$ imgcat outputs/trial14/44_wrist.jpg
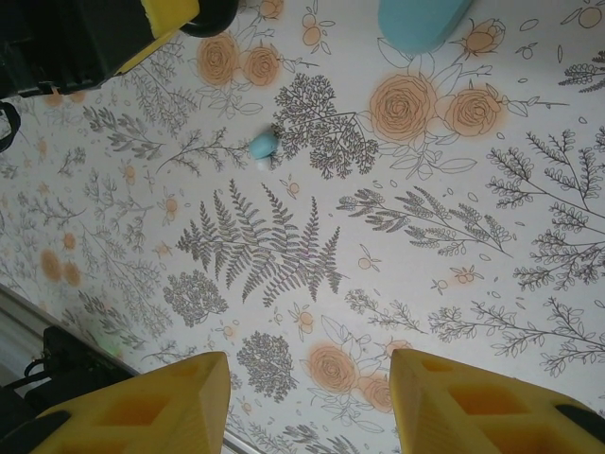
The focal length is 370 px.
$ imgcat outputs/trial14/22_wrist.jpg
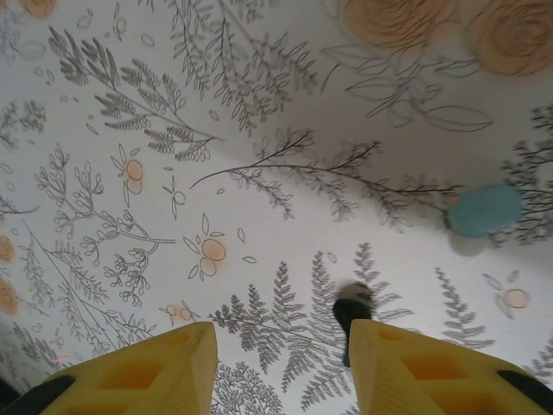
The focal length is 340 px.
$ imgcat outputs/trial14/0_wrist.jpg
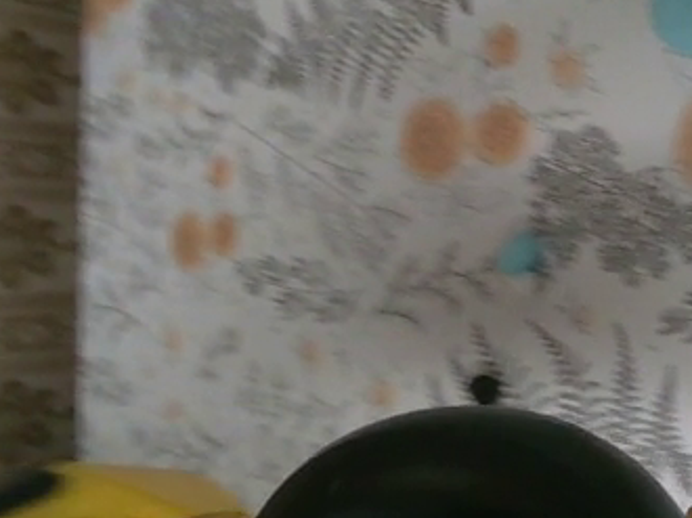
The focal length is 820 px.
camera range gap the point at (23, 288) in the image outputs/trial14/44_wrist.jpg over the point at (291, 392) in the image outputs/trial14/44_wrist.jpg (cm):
17
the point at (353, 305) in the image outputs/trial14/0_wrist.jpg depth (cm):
44
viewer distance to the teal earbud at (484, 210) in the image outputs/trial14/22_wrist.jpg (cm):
11
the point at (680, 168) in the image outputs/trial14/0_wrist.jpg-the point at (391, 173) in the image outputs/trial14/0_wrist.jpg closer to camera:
point at (680, 168) in the image outputs/trial14/0_wrist.jpg
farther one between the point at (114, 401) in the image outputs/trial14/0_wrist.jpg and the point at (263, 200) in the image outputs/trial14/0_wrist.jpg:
point at (114, 401) in the image outputs/trial14/0_wrist.jpg
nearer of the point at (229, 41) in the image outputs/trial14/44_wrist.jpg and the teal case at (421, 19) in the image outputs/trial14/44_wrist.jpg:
teal case at (421, 19) in the image outputs/trial14/44_wrist.jpg
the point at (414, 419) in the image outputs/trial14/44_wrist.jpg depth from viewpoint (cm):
8
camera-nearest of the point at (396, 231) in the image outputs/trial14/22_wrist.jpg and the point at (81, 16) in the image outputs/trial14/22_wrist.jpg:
point at (396, 231) in the image outputs/trial14/22_wrist.jpg
